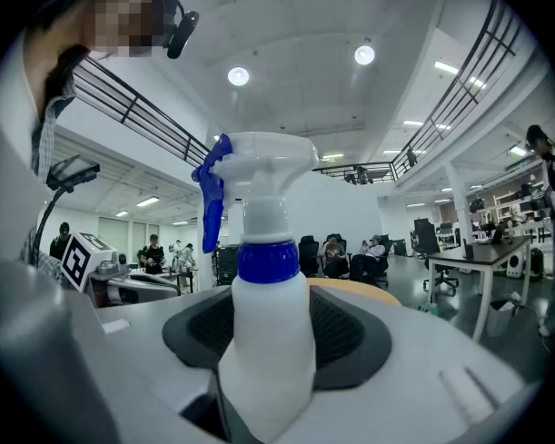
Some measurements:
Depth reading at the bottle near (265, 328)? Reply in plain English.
The camera is 0.07 m from the bottle near (265, 328).
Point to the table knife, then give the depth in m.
The camera can't see the table knife from here.
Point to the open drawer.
I don't see any open drawer in this image.
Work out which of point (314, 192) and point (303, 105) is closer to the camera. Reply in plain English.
Point (314, 192) is closer.
